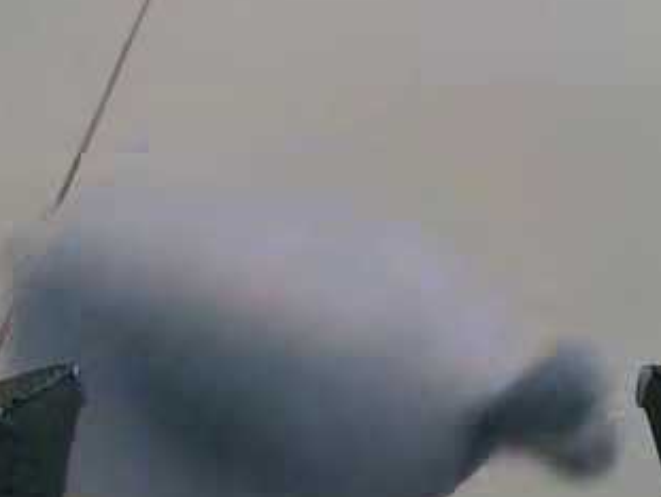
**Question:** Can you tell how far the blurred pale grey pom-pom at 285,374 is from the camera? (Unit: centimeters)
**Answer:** roughly 10.6 cm

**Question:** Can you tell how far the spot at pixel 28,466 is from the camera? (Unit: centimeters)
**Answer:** roughly 8.0 cm

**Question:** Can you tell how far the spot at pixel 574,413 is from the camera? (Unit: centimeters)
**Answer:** roughly 10.6 cm

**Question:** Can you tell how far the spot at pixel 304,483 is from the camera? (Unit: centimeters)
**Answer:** roughly 11.8 cm

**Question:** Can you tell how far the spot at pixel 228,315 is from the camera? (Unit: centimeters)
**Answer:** roughly 10.9 cm

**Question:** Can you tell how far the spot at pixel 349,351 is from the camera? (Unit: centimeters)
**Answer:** roughly 10.8 cm

